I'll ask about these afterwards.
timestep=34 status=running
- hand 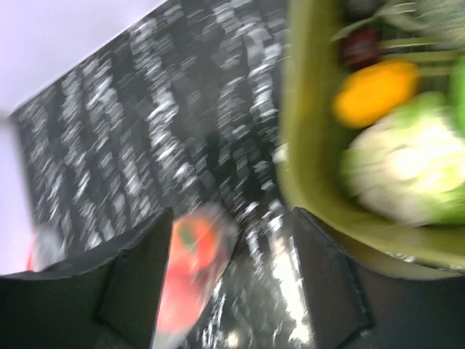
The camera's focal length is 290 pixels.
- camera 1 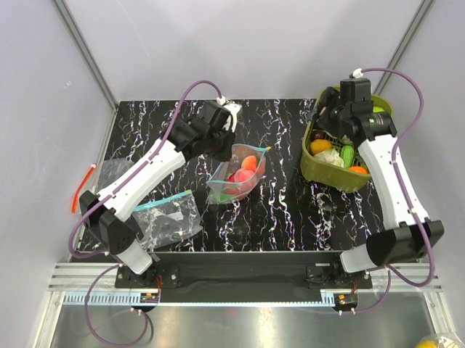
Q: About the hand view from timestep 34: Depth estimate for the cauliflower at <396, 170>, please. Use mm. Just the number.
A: 278
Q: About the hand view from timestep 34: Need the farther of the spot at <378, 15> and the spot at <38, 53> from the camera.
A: spot at <38, 53>
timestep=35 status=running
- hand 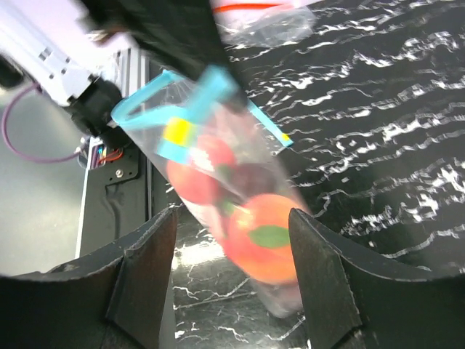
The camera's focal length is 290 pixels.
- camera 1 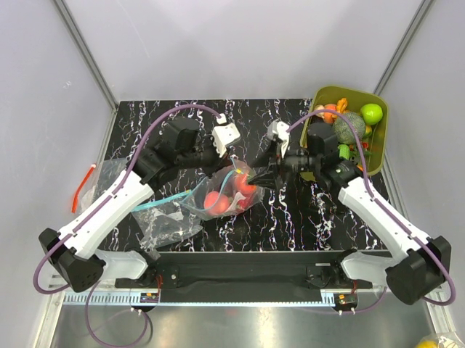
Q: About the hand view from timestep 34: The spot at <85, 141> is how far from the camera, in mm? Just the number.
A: 643
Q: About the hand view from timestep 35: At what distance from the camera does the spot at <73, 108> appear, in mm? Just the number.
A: 449
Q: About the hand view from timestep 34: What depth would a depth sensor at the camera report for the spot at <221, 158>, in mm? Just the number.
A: 488
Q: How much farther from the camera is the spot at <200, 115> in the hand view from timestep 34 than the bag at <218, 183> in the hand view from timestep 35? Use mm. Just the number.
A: 330
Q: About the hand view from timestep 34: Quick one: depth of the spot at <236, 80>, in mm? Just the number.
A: 470
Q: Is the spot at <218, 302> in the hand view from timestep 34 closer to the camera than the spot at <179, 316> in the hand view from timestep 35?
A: No
